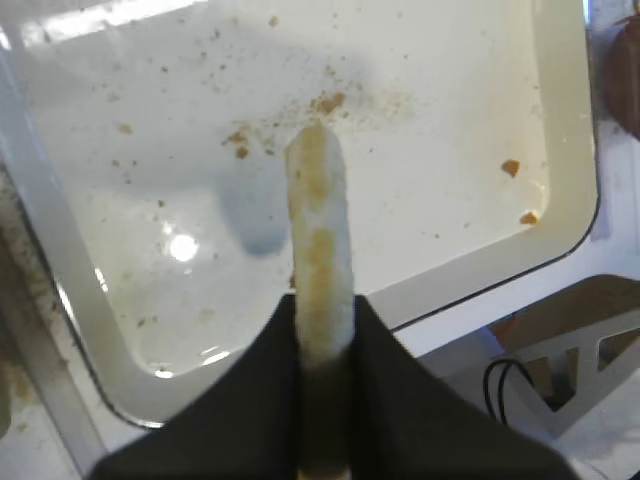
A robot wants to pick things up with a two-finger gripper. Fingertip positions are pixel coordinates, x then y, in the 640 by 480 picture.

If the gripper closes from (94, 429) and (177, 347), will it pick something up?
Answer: Yes

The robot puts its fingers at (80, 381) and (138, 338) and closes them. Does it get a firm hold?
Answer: Yes

